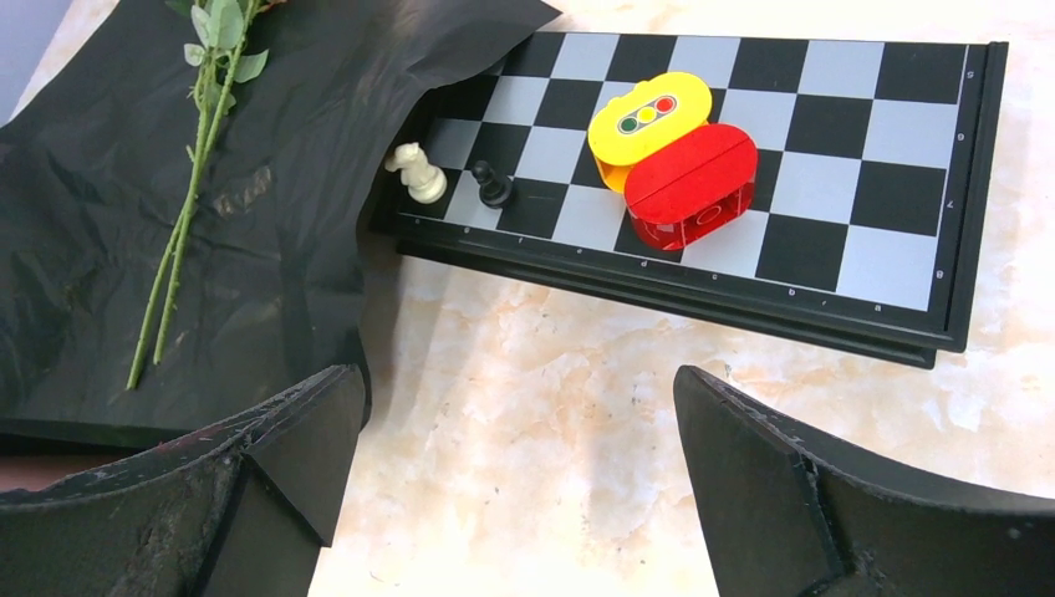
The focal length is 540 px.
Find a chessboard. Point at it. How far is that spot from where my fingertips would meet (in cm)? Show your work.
Where the fingertips would meet: at (513, 376), depth ≈ 14.9 cm
Chessboard: at (821, 163), depth ≈ 26.6 cm
Ahead = object depth − fingertip depth = 26.6 − 14.9 = 11.7 cm
Right of the fingertips ≈ 15.0 cm
Down from the fingertips ≈ -9.0 cm
Distance = √(ahead² + right² + down²) = √(11.7² + 15.0² + (-9.0)²) = 21.0 cm
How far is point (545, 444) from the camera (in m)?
0.304
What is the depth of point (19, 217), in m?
0.495
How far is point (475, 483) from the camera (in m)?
0.310
